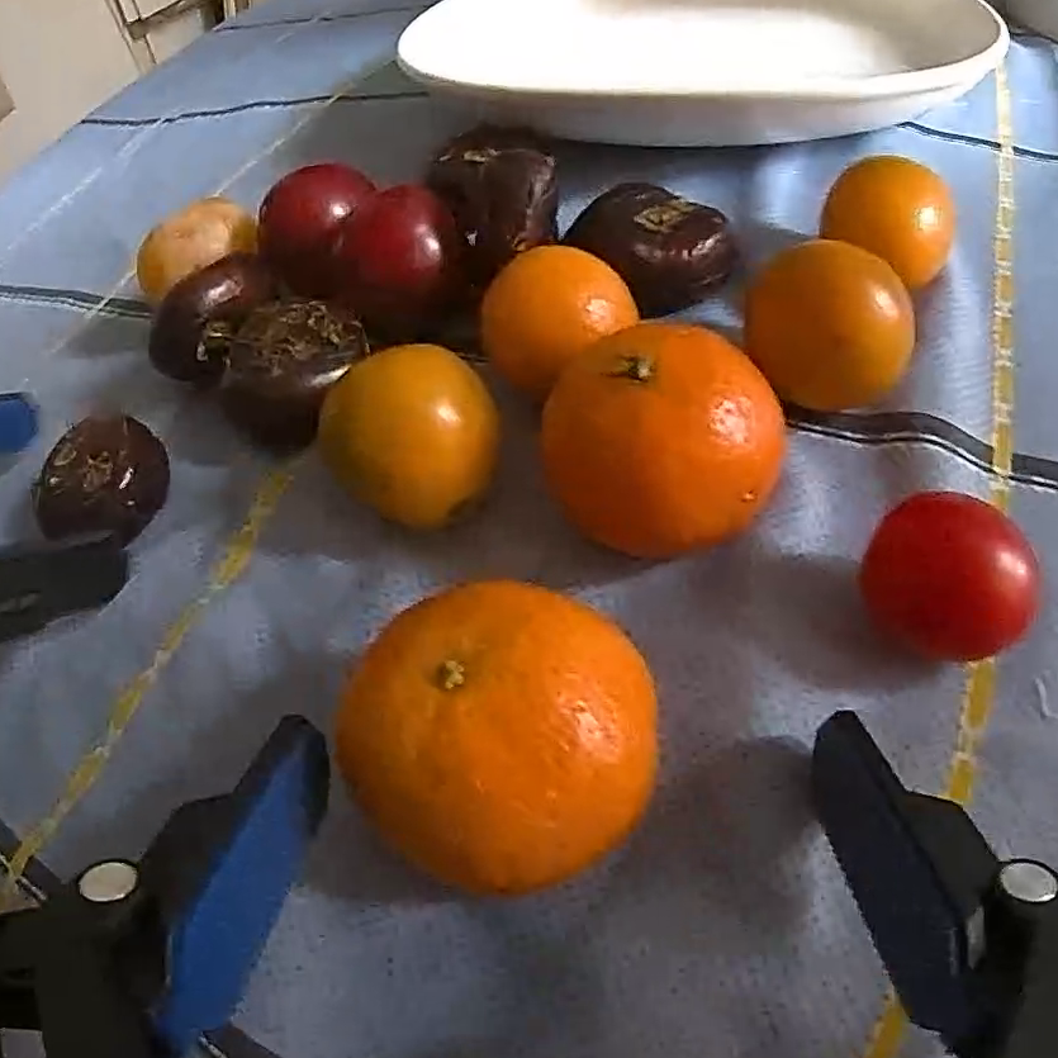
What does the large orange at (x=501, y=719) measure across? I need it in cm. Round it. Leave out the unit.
4
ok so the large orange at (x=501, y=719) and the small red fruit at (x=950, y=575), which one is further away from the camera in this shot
small red fruit
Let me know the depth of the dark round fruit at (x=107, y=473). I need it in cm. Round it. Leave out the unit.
17
